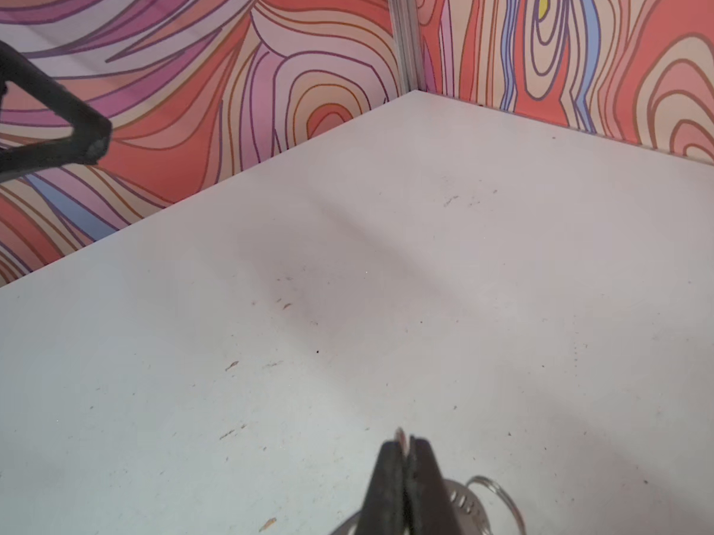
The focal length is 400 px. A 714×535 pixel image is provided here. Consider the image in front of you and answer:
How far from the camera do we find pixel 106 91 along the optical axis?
532mm

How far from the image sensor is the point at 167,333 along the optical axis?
38.6cm

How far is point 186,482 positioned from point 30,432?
155 millimetres

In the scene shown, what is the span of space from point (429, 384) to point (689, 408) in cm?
15.6

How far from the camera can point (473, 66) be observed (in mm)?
615

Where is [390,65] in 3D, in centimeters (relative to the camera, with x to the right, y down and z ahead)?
(6.5, -35.4, 71.4)

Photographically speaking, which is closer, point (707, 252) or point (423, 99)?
point (707, 252)

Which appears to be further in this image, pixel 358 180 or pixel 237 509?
pixel 358 180

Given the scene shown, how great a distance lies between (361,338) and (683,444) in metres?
0.213

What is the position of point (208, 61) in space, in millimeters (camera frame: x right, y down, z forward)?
(-208, -276, 572)

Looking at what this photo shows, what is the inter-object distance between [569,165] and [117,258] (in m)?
0.538

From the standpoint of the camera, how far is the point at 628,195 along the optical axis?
365 millimetres

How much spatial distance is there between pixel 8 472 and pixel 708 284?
0.523 metres

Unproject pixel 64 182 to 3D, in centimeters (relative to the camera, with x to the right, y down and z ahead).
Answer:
(-37.3, -10.7, 55.3)

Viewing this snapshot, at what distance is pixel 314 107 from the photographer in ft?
2.226

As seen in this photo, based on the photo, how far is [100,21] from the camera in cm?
49.7

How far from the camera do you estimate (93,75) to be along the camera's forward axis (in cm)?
51.8

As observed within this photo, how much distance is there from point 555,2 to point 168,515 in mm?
616

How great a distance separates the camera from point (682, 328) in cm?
25.6

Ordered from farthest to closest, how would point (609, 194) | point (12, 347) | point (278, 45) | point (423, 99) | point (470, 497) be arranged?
point (423, 99) > point (278, 45) > point (12, 347) > point (609, 194) > point (470, 497)

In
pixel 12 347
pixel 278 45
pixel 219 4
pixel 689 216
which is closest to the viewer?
pixel 689 216

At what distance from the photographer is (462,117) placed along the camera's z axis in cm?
58.2
